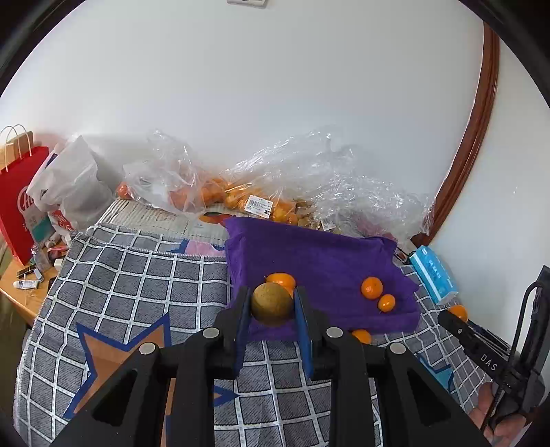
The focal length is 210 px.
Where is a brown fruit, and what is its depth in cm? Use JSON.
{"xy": [271, 303], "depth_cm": 10.3}
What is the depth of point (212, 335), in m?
0.072
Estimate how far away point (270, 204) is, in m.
0.440
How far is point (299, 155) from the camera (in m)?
0.425
